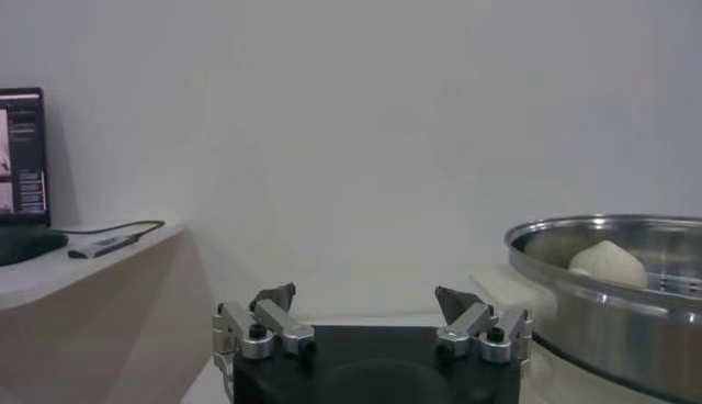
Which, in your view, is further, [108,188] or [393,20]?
[108,188]

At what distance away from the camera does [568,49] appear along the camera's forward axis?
62.6cm

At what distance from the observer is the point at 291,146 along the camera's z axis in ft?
2.165

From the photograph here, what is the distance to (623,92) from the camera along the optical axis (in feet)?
2.071

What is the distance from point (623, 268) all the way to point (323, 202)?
1.496 ft

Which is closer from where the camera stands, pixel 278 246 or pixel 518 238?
pixel 518 238

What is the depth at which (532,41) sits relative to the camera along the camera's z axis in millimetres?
626

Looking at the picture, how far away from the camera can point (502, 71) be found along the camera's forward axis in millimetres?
634

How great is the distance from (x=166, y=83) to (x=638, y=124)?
2.801ft

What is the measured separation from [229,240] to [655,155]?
79.5 centimetres

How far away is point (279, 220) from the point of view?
67.8cm

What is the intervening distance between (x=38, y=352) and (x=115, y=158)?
1.437ft

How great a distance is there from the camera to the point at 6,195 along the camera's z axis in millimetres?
643

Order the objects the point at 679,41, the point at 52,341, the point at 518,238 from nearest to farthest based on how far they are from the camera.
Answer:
1. the point at 518,238
2. the point at 679,41
3. the point at 52,341

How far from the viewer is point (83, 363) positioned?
28.76 inches

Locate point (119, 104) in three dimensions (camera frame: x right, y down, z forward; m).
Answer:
(-0.431, -0.182, 0.659)

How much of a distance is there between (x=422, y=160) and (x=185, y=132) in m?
0.438

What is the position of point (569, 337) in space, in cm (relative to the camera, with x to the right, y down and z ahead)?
(17.1, 10.5, 28.1)

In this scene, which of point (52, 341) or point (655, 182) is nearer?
point (655, 182)

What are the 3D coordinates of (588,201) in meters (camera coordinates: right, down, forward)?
(0.434, -0.004, 0.658)

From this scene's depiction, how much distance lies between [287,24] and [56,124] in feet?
1.548

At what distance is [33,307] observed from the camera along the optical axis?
714mm

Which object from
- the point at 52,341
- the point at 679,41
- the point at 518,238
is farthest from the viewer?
the point at 52,341
